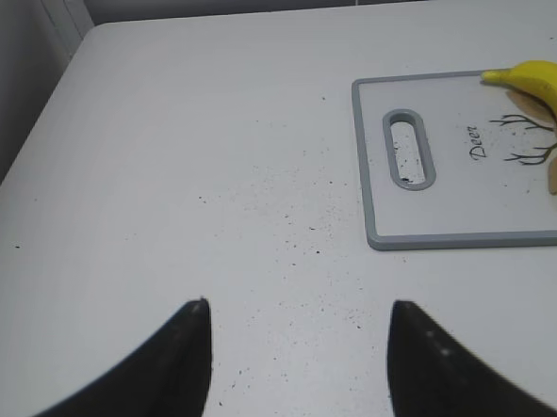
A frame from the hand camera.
Operator: Sideways move to line up with the plastic banana, please. Answer in a sentence.
Robot: The side-to-side move that centers the gripper on the plastic banana is 24.6 centimeters right.
Operator: Still short of the plastic banana after the jaws advance 80 centimeters straight ahead?
Robot: No
Operator: In the picture from the camera on the wrist, what's the up/down difference between the plastic banana and the gripper's direction line? Answer in a sentence.
Robot: The end-effector-frame vertical offset from the gripper line to the plastic banana comes out to 3.1 centimeters up.
